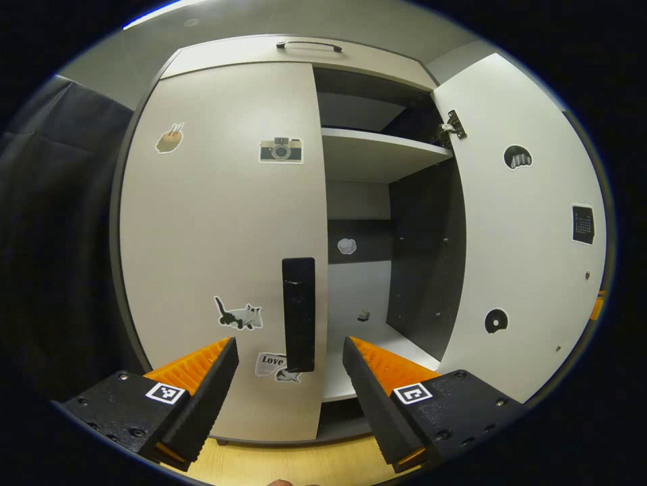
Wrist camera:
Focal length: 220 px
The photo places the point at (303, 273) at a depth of 18 cm.
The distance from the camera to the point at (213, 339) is 20 cm.
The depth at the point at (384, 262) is 57 cm.
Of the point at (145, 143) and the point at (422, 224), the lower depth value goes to the point at (145, 143).
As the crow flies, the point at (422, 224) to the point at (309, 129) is 33 cm.
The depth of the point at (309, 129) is 22 cm.
